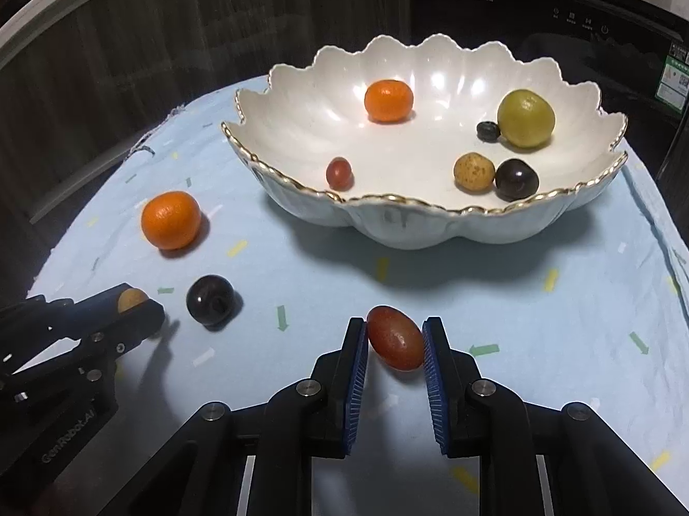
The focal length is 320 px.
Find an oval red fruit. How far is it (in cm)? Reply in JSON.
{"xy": [396, 344], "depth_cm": 10.9}
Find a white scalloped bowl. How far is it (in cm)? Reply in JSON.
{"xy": [416, 226], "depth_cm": 12.6}
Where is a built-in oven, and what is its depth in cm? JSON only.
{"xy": [572, 13], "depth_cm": 31.6}
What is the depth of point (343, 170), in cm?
21.0
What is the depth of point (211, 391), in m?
0.129
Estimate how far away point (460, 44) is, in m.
0.536
